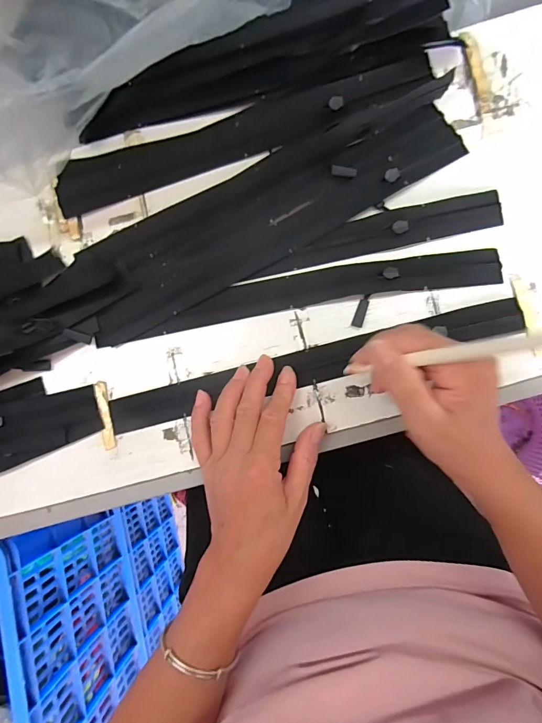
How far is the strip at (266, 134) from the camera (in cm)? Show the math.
Opposite edges: (57, 195), (428, 68)
Real size ~ 35.0 cm
Apparent size = sqrt((428 - 57)**2 + (195 - 68)**2) = 392 px
Focal length ~ 400 px
Depth = focal length * real size / apparent size = 400 * 35.0 / 392 = 35.7 cm
